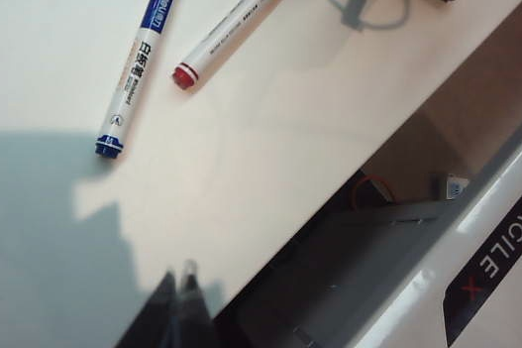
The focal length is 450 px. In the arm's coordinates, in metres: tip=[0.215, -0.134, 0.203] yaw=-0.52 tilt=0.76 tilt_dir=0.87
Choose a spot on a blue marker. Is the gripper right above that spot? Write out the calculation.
Blue marker: pixel (109, 144)
Going straight down, the gripper lands at: (154, 244)
Error right in the image ≈ -0.029 m
Error up in the image ≈ 0.056 m
Image right, in the arm's axes = (cos(yaw), sin(yaw)) = (cos(-0.52), sin(-0.52)) = (0.868, -0.497)
Image up, in the arm's axes = (-sin(yaw), cos(yaw)) = (0.497, 0.868)
Move = error right · image right + error up · image up = -0.029 · (0.868, -0.497) + 0.056 · (0.497, 0.868) = (0.003, 0.063) m
New position = tip + move = (0.215, -0.134) + (0.003, 0.063) = (0.218, -0.071) m
Length of the move = √(0.003² + 0.063²) = 0.063 m
Lined up (within 0.02 m)? 0.063 ≥ 0.02, so no
